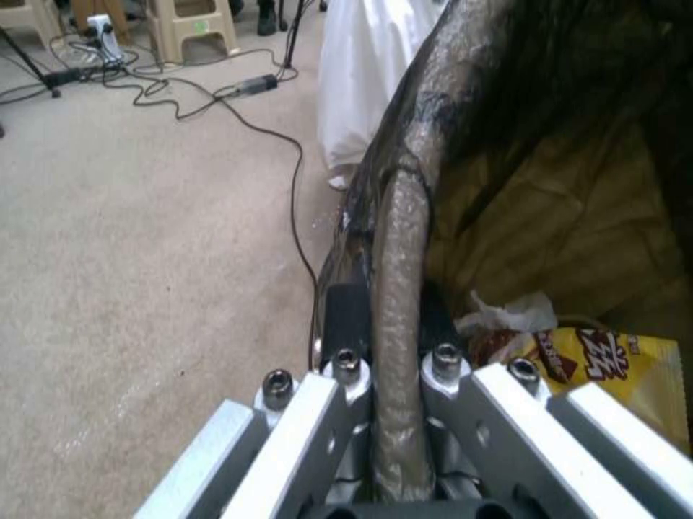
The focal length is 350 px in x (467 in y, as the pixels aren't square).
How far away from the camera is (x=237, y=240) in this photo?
2.607 ft

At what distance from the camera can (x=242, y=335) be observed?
627 millimetres

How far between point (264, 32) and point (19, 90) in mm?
1078

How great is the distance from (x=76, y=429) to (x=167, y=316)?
18.9cm

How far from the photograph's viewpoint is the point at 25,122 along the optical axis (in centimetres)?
113.6

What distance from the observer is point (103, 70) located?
1.460 metres

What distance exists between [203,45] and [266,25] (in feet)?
1.240

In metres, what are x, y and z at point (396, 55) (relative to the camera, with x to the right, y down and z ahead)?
(0.075, -0.233, 0.519)

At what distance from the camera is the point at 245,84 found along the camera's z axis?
140.8cm

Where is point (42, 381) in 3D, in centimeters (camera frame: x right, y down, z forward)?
(-48.0, 14.0, 54.9)

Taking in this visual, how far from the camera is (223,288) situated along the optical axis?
0.697 metres

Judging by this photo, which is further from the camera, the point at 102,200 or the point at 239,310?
the point at 102,200

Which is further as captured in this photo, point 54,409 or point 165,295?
point 165,295

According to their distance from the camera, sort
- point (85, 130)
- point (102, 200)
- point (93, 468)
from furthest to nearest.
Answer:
point (85, 130) → point (102, 200) → point (93, 468)

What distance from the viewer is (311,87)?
1.419 metres

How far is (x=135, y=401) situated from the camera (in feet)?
1.764

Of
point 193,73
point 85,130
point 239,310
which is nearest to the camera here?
point 239,310

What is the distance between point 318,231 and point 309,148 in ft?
1.129

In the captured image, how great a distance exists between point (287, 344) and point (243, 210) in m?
0.355

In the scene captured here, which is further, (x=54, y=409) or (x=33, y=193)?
(x=33, y=193)

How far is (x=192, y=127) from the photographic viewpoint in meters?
1.154

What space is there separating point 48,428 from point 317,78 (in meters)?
1.284

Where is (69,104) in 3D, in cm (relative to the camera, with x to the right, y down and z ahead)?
(-98.3, -42.5, 123.2)
